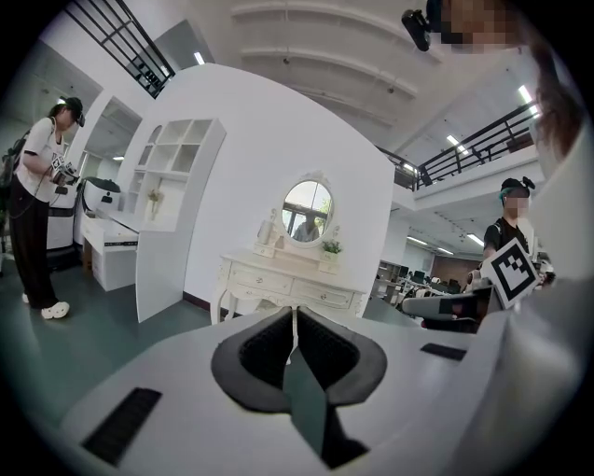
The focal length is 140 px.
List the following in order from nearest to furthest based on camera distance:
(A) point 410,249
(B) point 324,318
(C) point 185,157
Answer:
1. (B) point 324,318
2. (C) point 185,157
3. (A) point 410,249

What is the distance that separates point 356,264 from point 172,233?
164.9 centimetres

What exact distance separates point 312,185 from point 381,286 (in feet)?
14.69

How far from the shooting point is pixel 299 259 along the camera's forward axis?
119.6 centimetres

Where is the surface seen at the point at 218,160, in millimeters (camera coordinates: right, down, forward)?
(-801, -800, 1225)

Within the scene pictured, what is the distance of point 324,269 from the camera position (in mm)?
1101

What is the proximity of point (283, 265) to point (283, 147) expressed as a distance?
1.11m

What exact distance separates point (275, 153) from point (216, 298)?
52.24 inches

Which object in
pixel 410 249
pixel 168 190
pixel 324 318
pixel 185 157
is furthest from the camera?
pixel 410 249

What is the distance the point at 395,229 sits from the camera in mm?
4116

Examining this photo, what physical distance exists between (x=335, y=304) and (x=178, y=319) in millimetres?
1322

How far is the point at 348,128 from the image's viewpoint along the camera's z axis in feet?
4.17

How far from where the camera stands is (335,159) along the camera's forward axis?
1.25 meters

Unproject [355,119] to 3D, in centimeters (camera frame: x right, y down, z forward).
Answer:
(186.0, -376.6, 347.6)

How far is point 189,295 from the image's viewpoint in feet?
3.95

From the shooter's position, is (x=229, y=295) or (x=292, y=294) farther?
(x=229, y=295)

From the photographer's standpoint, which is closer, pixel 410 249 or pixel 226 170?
pixel 226 170

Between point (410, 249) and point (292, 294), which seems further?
point (410, 249)

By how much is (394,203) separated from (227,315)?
3912 mm

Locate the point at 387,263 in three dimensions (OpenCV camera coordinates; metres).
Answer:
(3.023, 0.858, 4.204)

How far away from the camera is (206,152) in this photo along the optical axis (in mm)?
1063

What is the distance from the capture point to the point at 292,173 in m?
1.24

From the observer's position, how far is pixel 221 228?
1.23m
